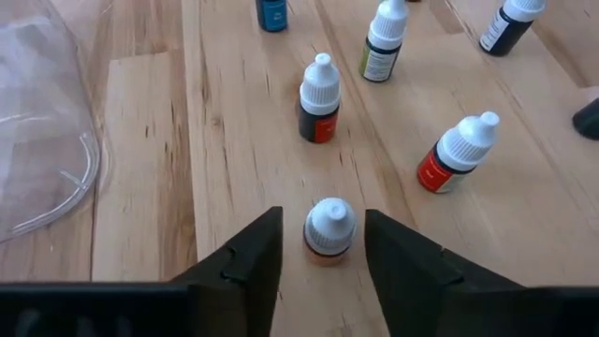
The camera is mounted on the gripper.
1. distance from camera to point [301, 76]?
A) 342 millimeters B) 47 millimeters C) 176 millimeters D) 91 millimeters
C) 176 millimeters
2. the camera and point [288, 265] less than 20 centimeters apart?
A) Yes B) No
A) Yes
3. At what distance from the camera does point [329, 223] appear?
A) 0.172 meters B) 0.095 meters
B) 0.095 meters
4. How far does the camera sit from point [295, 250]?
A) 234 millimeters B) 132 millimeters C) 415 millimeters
B) 132 millimeters
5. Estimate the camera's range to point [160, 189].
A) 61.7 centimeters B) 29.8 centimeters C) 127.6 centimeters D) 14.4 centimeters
D) 14.4 centimeters
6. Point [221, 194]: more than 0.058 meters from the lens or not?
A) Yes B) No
A) Yes
